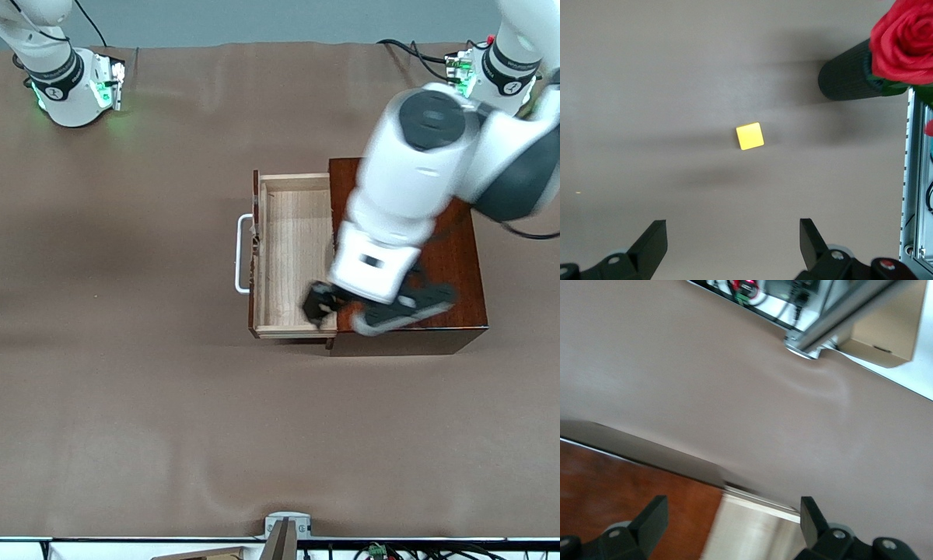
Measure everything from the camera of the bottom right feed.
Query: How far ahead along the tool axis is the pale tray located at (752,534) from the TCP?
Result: 316 mm.
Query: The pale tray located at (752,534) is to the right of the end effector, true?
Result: Yes.
